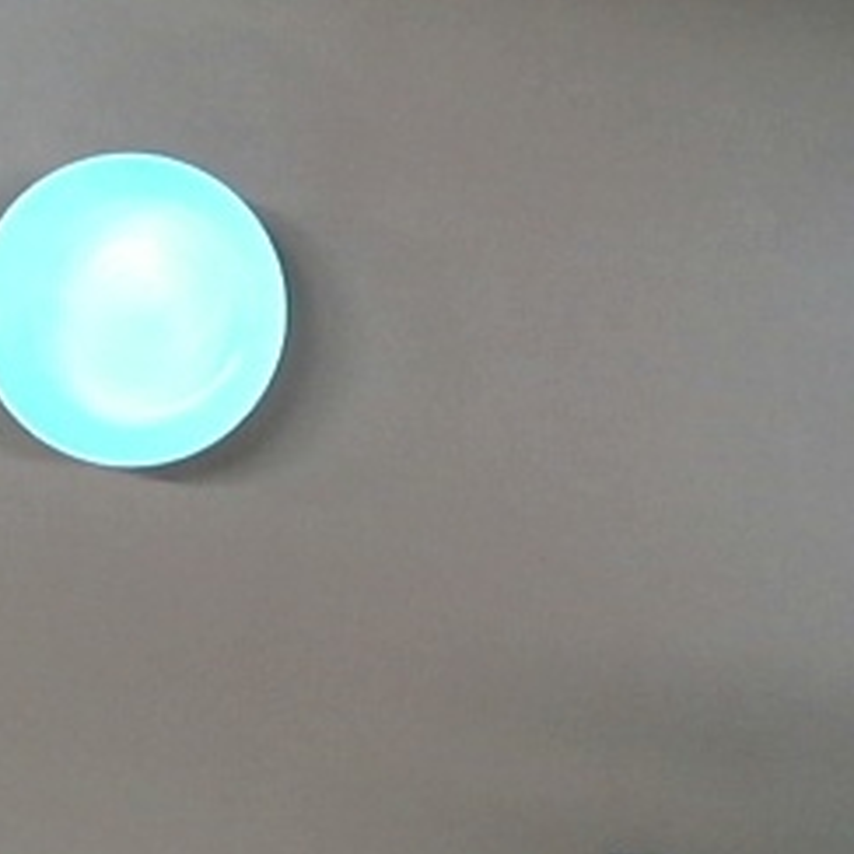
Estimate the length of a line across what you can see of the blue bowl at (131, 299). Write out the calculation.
Physical span ~ 12.4 cm
Edge pixels: (129, 155), (129, 467)
Span in pixels = 467 - 155 = 312 px
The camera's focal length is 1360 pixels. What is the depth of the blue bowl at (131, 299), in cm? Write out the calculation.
Distance from the camera = focal length * physical span / span in pixels = 1360 * 12.4 / 312 = 54.1 cm
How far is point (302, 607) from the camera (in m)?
0.566
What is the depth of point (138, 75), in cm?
56.2
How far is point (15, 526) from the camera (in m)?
0.566
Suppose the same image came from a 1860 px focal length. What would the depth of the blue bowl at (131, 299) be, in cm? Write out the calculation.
Distance from the camera = focal length * physical span / span in pixels = 1860 * 12.4 / 312 = 73.9 cm
